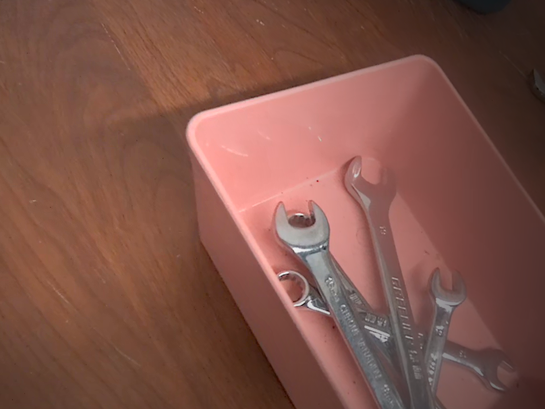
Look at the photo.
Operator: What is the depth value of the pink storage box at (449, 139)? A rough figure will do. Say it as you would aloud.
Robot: eleven inches
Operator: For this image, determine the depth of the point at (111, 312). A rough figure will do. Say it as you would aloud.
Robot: ten inches
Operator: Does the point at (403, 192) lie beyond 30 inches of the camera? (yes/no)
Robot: no
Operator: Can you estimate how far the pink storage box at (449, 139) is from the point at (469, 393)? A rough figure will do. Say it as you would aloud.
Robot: six inches
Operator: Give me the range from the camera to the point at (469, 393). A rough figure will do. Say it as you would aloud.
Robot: ten inches
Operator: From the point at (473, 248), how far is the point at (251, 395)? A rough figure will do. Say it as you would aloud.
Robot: six inches
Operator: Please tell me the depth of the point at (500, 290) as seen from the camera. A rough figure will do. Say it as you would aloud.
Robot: ten inches
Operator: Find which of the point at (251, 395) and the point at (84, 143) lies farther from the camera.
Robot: the point at (84, 143)
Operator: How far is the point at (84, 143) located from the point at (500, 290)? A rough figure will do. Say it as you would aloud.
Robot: ten inches
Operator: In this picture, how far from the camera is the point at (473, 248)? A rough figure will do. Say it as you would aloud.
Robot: eleven inches
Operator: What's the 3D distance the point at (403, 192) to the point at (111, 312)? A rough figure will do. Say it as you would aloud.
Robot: seven inches
